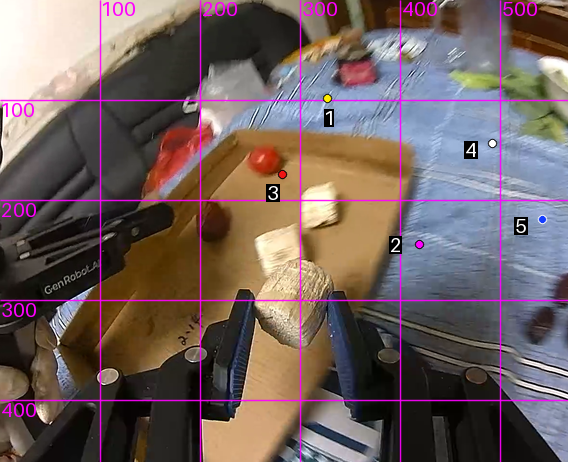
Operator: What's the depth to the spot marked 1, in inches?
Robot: 14.5
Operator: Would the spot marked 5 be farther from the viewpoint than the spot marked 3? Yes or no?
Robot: No.
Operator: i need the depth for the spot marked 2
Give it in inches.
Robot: 8.1
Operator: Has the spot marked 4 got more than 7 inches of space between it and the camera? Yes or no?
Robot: Yes.
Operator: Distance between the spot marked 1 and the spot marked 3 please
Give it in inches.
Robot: 6.0
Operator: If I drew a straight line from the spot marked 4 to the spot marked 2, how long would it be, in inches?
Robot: 6.2
